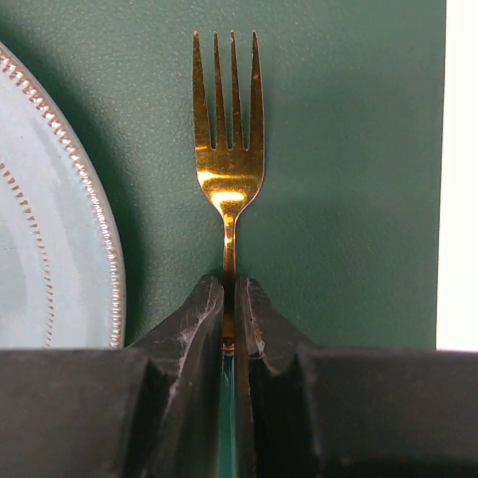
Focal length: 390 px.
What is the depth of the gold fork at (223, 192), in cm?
13.5
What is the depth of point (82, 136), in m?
0.14
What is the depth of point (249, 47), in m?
0.13
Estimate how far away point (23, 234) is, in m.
0.14
